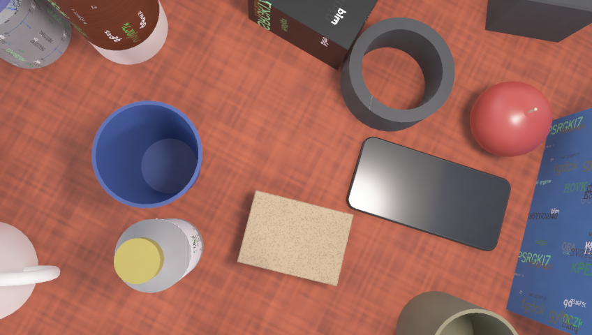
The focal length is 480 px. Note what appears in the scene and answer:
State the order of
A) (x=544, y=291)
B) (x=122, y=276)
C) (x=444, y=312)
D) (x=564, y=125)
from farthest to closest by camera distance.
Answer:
(x=564, y=125) > (x=544, y=291) > (x=444, y=312) > (x=122, y=276)

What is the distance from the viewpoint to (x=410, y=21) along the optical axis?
1.449 ft

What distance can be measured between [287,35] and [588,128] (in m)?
0.289

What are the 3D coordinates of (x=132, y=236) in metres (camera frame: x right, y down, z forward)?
(-0.116, 0.049, 0.338)

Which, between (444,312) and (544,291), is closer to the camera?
(444,312)

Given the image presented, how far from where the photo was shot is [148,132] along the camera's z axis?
428 millimetres

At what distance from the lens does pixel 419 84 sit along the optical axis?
487 millimetres

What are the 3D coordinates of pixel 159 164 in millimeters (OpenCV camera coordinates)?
(-131, -3, 455)

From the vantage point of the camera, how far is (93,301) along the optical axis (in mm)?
442

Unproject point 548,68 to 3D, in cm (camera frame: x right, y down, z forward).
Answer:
(26.5, -10.4, 49.9)

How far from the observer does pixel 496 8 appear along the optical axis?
1.564 feet

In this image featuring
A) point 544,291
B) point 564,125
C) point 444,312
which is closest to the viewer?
point 444,312

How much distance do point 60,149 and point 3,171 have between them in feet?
0.182

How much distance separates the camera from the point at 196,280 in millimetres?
451

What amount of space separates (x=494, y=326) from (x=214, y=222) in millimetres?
267

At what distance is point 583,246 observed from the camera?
0.387 m

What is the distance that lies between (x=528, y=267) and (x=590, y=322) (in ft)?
0.333

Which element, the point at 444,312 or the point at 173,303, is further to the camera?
the point at 173,303

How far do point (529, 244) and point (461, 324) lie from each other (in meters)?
0.102

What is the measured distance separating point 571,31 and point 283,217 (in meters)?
0.339

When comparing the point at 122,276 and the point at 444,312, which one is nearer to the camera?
the point at 122,276

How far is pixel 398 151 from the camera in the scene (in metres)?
0.469

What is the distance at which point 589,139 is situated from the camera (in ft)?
1.380
